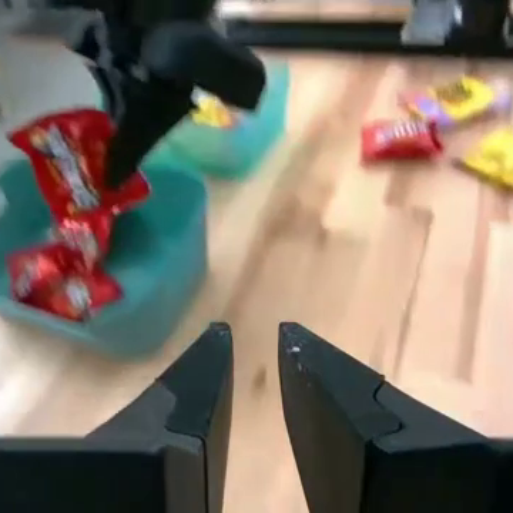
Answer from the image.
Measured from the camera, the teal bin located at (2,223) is 41.0 cm away.
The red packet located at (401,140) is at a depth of 44.2 cm.
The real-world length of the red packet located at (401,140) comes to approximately 6.9 cm.
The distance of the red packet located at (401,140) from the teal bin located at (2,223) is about 37.9 cm.
